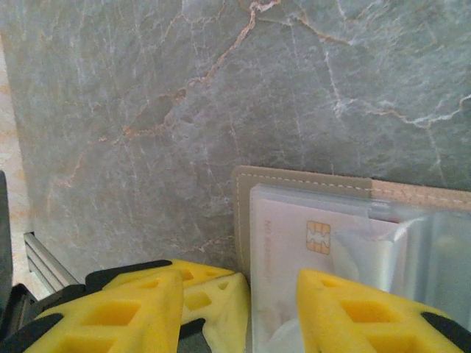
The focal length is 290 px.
If you faced the camera, which of your ears, left or right, would be nearer to the holder @ x=309, y=182?
1. right 2. left
=> 2
For someone standing behind the camera and looking the same way, is the holder @ x=309, y=182 to their right or left?
1. left 2. right
=> 2
